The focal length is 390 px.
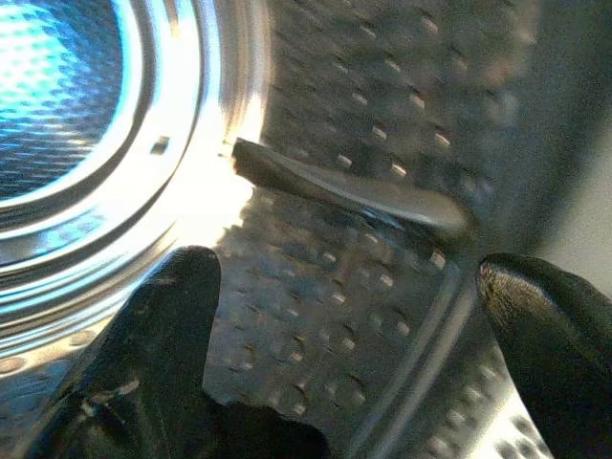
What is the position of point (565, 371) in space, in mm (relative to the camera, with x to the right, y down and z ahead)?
(46, 26, 69)

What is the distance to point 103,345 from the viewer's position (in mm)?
60

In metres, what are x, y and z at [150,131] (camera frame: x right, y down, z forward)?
(-0.189, -0.116, 0.464)

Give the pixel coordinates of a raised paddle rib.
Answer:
(344,186)

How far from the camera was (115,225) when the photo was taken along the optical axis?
448 millimetres

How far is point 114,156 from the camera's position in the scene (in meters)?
0.456

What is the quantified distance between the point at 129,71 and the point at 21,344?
0.314 m

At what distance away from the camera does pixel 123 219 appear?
0.451m

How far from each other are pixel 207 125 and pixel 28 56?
189 millimetres

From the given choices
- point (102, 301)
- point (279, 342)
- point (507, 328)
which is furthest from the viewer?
point (102, 301)

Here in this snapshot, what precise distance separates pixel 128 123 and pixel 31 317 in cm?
23.6

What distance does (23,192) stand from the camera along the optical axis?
42.0cm

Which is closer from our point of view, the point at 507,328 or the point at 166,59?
the point at 507,328

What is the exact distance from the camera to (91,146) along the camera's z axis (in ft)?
1.469

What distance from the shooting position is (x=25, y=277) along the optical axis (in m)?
0.413

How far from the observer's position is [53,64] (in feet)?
1.357

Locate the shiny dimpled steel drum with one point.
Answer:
(364, 123)

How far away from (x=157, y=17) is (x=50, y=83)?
136mm

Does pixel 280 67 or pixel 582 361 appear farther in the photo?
pixel 280 67
